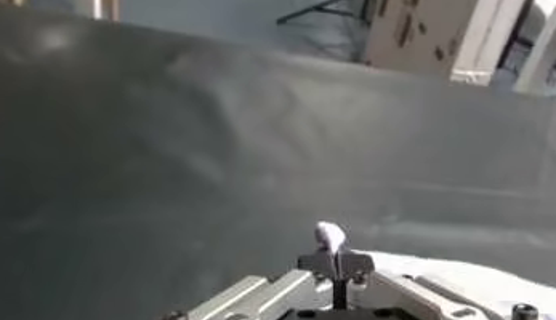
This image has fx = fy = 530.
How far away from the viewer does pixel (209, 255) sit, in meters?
about 0.280 meters
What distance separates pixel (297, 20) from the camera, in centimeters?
about 247.8 centimeters
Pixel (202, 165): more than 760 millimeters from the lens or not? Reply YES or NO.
NO
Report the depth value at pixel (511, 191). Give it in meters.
about 0.365 meters
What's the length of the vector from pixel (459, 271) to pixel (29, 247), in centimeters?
about 22.6 centimeters
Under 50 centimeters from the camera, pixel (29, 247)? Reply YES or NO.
YES
